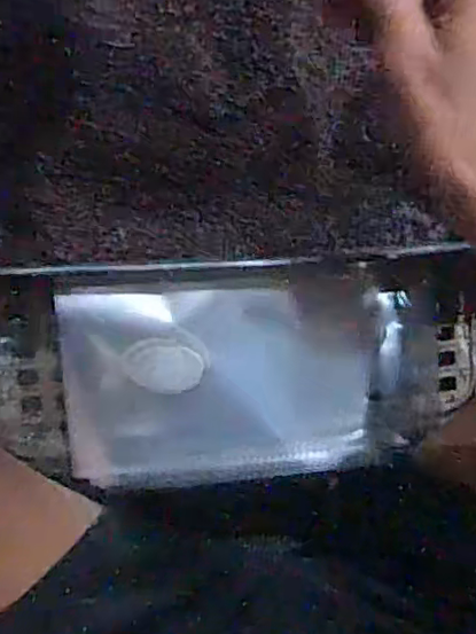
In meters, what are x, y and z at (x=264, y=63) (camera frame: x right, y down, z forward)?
(0.018, -0.173, 0.473)

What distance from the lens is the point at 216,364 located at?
0.481 m

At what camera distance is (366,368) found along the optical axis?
19.48 inches

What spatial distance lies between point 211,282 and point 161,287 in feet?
0.115

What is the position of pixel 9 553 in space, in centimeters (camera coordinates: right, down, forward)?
(-12.2, 12.7, 37.0)

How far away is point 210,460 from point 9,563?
0.151 meters

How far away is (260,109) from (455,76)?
0.214m

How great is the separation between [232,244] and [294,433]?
0.138m

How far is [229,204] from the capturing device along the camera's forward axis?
1.596 ft

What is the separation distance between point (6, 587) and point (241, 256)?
0.253 metres

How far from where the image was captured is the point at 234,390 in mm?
480

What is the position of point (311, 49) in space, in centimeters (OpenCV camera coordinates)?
(5.0, -18.2, 47.2)

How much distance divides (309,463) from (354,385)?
0.064m

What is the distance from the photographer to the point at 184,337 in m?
0.479

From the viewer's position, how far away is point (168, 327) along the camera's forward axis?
18.79 inches

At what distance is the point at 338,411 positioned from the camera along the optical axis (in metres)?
0.482

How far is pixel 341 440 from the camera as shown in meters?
0.478

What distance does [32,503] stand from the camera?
391mm
